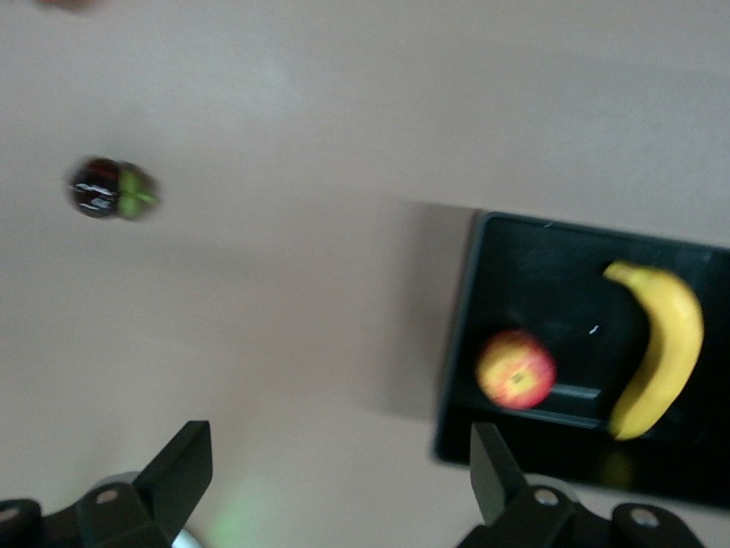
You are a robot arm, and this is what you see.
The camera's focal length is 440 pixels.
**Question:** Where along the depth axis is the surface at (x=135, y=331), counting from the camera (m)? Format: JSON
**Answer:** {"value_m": 0.525}

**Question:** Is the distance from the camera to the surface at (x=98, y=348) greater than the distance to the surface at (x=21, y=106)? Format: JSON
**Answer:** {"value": true}

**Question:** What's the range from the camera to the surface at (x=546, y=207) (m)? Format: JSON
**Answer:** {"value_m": 0.442}

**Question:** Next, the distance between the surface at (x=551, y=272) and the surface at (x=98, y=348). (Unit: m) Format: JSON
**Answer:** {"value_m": 0.534}

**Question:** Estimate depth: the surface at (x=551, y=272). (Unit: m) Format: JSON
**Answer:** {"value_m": 0.459}

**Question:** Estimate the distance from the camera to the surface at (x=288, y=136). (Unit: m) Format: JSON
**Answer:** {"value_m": 0.447}

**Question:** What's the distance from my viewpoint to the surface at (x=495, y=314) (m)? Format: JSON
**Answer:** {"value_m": 0.477}

